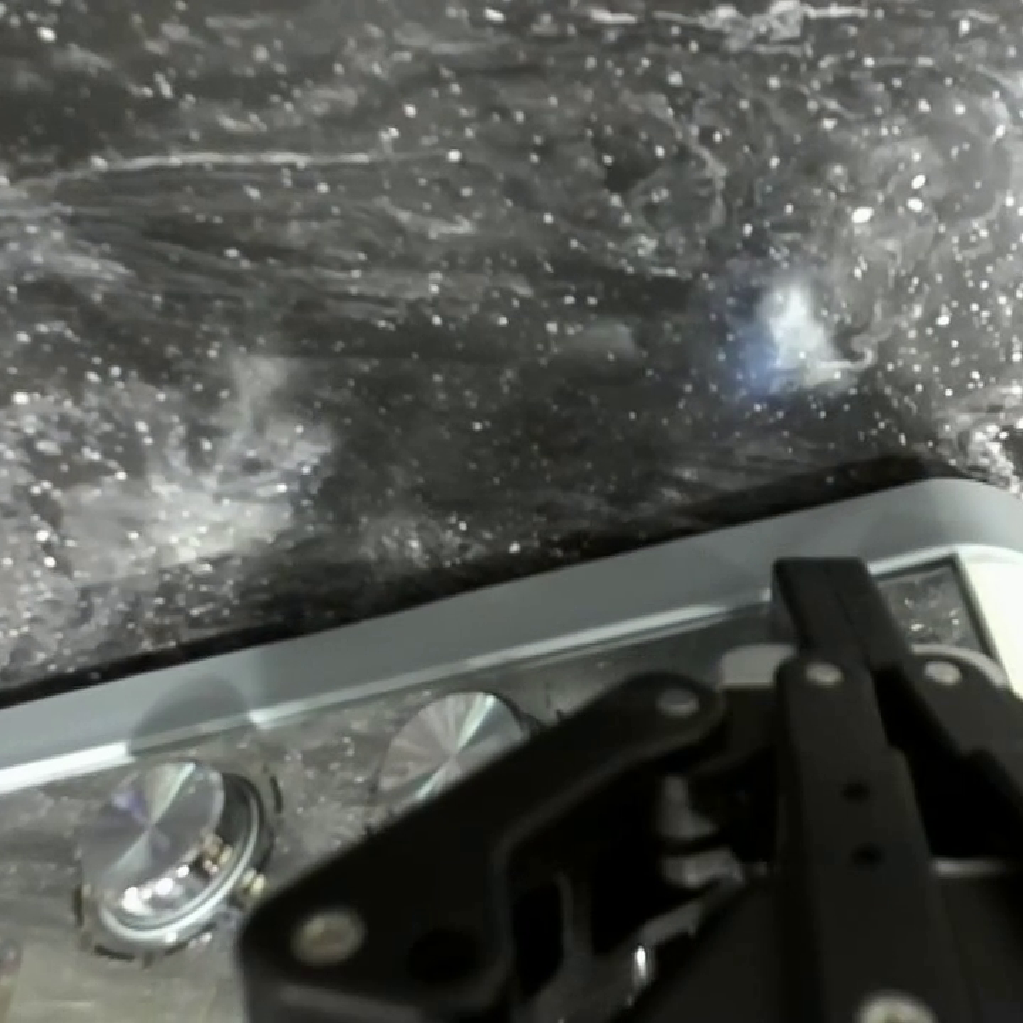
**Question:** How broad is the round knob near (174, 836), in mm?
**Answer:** About 29 millimeters.

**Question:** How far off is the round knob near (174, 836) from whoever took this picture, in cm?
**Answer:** About 17.2 centimeters.

